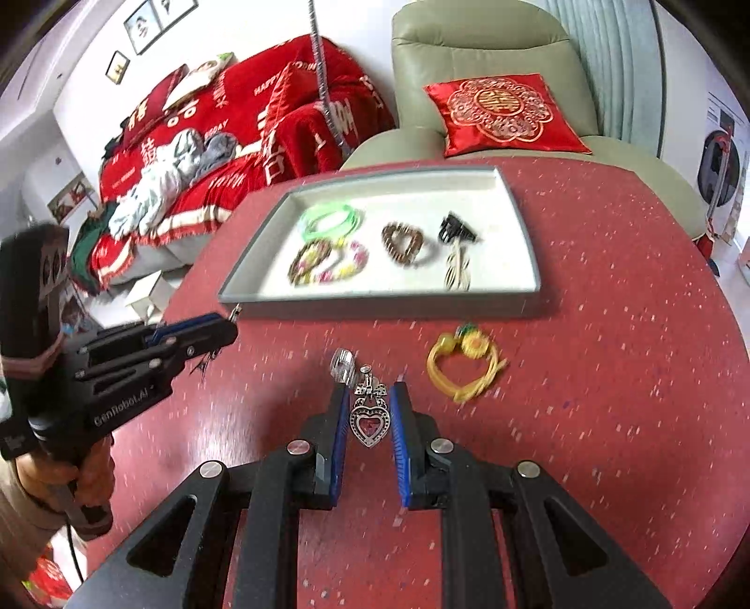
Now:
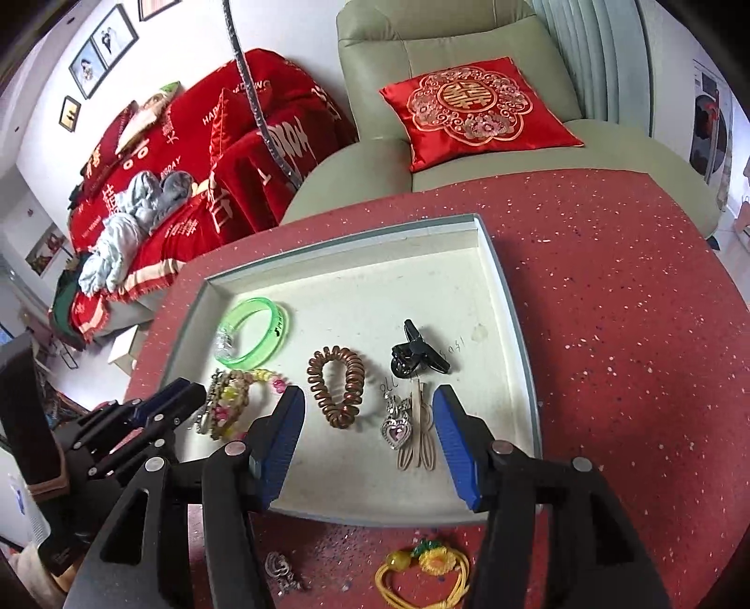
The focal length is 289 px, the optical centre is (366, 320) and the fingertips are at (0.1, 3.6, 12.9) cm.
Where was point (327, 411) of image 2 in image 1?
[395, 255]
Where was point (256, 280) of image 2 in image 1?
[330, 195]
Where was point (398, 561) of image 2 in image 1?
[446, 341]
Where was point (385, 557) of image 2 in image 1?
[436, 338]
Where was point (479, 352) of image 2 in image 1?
[495, 236]
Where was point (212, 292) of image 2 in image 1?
[291, 202]
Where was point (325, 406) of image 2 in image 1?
[393, 252]
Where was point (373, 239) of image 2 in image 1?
[424, 174]
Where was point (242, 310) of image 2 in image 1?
[320, 211]
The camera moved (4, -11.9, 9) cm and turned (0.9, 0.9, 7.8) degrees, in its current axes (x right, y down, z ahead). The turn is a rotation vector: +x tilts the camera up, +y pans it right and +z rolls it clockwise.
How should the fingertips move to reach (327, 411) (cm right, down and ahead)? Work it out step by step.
Same point in image 1: (395, 255)
Lens distortion: small
Without the rotation = (395, 255) rotated by (-0.9, -0.9, -7.8) degrees = (382, 257)
Disparity in y = 257 − 411 = -154 px
Pixels from centre = 257 − 320 = -63 px
Depth = (focal length × move down − pixels from centre × move ahead) / disparity = (289 × (-11.9) − (-63) × 9) / (-154) = (-3439.1 − (-567)) / (-154) = -2872.1 / (-154) = 18.6 cm
Right of the camera ≈ -2.6 cm
Down from the camera ≈ 6.1 cm
From the fingertips = (right, down, depth) − fingertips = (-2.6, 6.1, 18.6) − (0.1, 3.6, 12.9) = (-2.7, 2.5, 5.7) cm
Is that point where the fingertips would close? no
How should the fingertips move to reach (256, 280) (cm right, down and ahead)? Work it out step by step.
Same point in image 1: (330, 195)
Lens distortion: too large to triangulate
Depth by eye ≈ 28.9 cm
Right of the camera ≈ -11.7 cm
Down from the camera ≈ -4.2 cm
From the fingertips = (right, down, depth) − fingertips = (-11.7, -4.2, 28.9) − (0.1, 3.6, 12.9) = (-11.8, -7.8, 16.0) cm
Is that point where the fingertips would close? no
